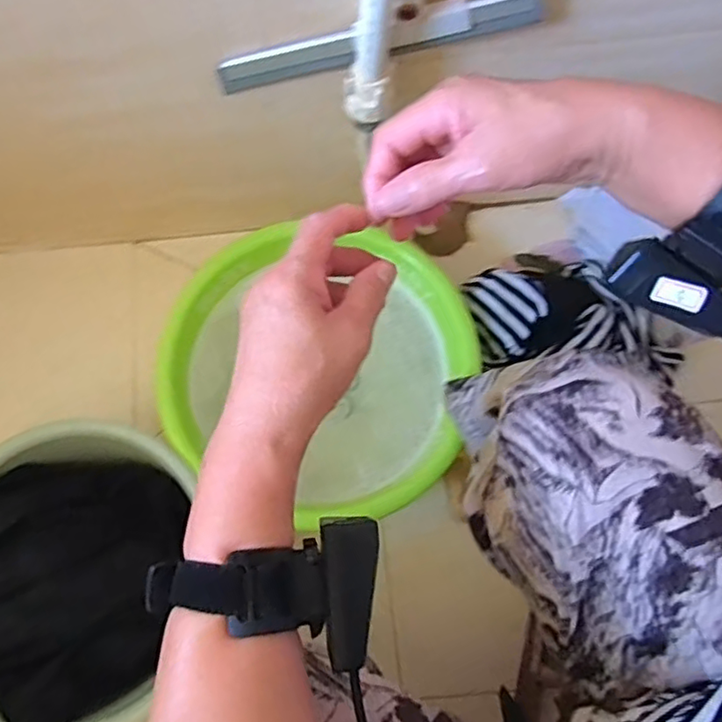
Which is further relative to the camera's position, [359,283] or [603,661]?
[603,661]

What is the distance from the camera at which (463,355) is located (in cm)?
68.2

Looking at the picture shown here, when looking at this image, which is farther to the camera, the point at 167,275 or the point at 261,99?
the point at 167,275

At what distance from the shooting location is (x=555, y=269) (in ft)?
2.585

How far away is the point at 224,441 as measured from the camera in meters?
0.294

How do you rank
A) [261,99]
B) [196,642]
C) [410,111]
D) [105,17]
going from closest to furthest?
[196,642], [410,111], [105,17], [261,99]

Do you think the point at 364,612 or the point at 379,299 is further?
the point at 379,299

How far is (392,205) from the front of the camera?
340 millimetres

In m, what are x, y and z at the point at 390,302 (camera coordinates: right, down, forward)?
(0.034, -0.071, 0.739)

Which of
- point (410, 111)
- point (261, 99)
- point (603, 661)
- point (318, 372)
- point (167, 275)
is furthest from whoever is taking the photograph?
point (167, 275)

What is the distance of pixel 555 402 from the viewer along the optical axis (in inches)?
14.14

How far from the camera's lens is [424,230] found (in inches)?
32.02

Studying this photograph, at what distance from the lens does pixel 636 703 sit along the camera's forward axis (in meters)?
0.385

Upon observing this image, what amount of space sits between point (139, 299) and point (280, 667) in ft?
2.113

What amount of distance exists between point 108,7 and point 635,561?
56.1cm

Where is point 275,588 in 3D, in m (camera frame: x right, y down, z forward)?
(-0.038, 0.100, 0.269)

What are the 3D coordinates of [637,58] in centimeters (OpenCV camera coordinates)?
(26.0, -28.8, 59.8)

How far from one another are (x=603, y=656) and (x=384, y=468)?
12.96 inches

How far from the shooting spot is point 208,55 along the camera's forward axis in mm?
541

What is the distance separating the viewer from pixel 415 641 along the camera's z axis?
694mm

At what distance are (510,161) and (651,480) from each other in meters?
0.190

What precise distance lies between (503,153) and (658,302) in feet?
0.381

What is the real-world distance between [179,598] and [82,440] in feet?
1.459
